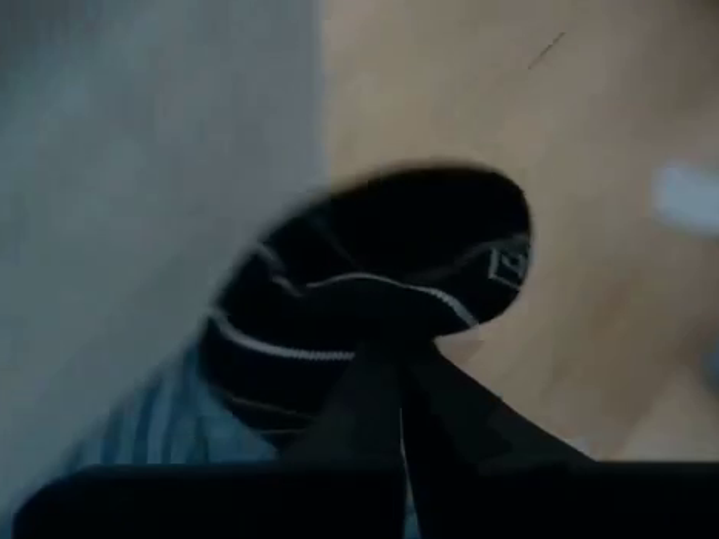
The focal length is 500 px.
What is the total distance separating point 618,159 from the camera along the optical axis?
0.30 meters

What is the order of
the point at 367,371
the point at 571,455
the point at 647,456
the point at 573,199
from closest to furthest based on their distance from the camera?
the point at 571,455
the point at 367,371
the point at 647,456
the point at 573,199

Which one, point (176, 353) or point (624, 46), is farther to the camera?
point (624, 46)

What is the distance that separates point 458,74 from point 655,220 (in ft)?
0.50

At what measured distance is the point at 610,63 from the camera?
32.7cm

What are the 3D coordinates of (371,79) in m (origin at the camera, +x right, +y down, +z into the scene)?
(0.008, -0.128, 0.337)

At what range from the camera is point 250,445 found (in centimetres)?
25.2

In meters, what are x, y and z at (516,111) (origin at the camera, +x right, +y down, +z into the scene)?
(0.101, -0.101, 0.320)

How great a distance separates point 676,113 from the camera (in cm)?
31.2

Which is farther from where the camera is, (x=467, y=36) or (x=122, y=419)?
(x=467, y=36)

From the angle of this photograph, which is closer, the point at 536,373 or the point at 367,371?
the point at 367,371

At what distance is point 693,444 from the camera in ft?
0.82

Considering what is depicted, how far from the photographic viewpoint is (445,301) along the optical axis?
0.11m

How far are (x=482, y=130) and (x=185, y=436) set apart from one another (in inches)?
9.89

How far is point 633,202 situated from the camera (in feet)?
0.97

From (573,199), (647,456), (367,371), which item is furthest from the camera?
(573,199)

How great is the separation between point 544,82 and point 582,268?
12.9cm

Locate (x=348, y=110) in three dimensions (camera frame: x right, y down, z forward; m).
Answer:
(-0.007, -0.105, 0.330)

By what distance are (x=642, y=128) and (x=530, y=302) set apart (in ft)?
0.45

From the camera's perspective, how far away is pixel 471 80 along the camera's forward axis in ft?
1.08

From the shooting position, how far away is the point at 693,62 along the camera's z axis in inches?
12.68

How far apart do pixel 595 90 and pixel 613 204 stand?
0.265 feet

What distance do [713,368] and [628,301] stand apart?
0.05m
